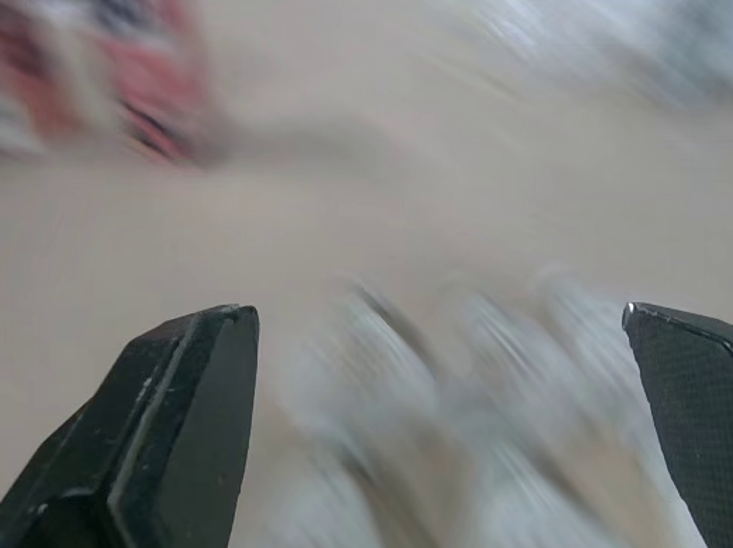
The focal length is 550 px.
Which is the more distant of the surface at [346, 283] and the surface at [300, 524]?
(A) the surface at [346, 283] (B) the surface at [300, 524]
A
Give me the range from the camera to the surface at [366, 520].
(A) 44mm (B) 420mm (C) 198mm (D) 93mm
C
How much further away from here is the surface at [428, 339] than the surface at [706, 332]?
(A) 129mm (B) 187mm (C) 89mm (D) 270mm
B
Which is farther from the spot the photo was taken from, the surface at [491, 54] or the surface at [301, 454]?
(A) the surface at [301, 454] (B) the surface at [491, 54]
B
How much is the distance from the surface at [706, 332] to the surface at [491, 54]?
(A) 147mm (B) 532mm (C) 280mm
B
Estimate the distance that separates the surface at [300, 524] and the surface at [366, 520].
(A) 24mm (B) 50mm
A
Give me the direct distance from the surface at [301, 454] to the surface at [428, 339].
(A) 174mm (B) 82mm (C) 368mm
B
